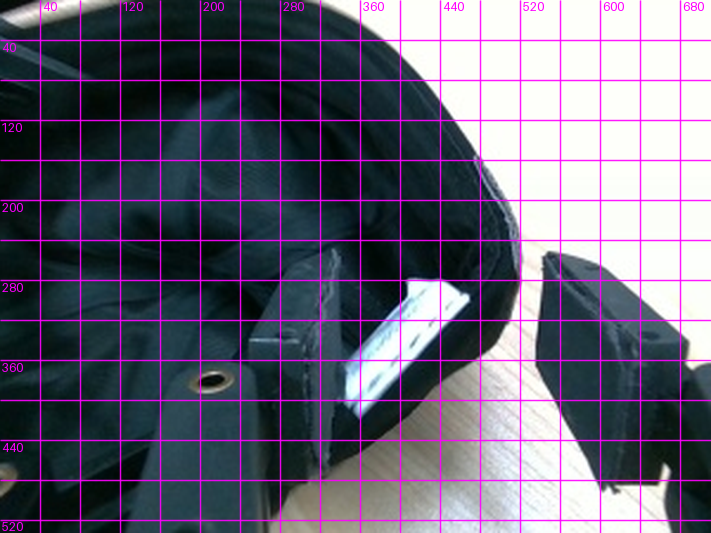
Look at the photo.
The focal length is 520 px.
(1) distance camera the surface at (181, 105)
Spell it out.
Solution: Twenty-one centimetres.
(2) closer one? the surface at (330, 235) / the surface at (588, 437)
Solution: The surface at (588, 437).
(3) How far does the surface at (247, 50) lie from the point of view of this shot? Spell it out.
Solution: Twenty centimetres.
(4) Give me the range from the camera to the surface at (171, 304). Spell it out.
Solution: Nineteen centimetres.
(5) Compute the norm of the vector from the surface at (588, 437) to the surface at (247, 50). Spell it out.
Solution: Eighteen centimetres.
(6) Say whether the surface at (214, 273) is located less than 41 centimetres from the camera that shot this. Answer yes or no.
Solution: Yes.
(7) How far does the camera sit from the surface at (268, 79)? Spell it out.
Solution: Twenty centimetres.
